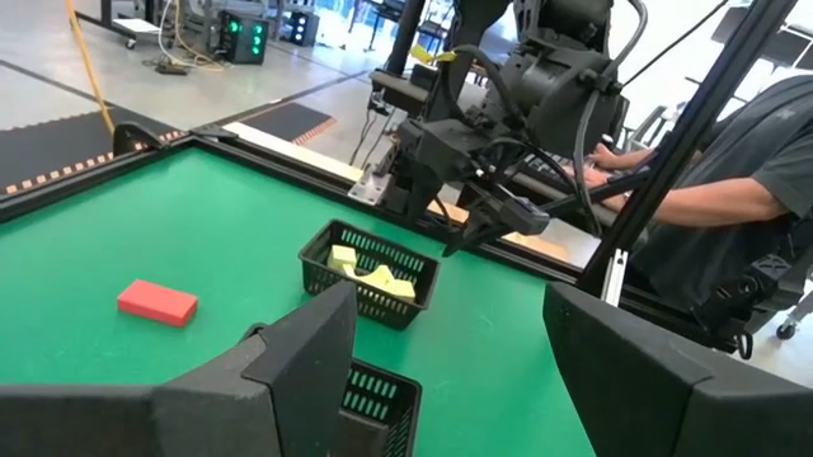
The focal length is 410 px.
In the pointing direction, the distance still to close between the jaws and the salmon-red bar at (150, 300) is 25.5cm.
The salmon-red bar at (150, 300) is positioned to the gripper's left.
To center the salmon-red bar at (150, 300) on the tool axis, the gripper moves 26.4cm left and 14.3cm down.
